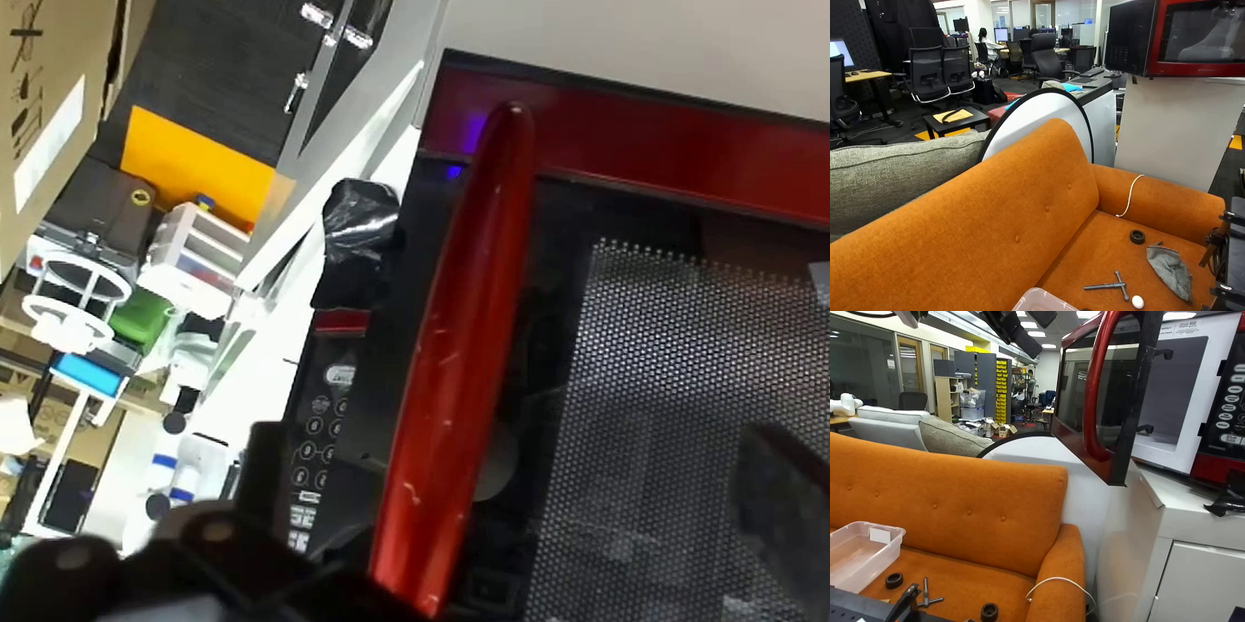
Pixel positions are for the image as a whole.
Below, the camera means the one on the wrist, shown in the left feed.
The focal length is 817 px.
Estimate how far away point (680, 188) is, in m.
0.298
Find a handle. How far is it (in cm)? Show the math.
Pixel: (454, 393)
Edges: (415, 346), (504, 366)
Apparent size = sqrt((504 - 415)^2 + (366 - 346)^2) = 91 px
Physical size: about 2.7 cm
Distance = focal length * physical size / apparent size = 817 * 2.7 / 91 = 24.2 cm
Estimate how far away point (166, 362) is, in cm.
334.8
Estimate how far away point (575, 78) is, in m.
0.314
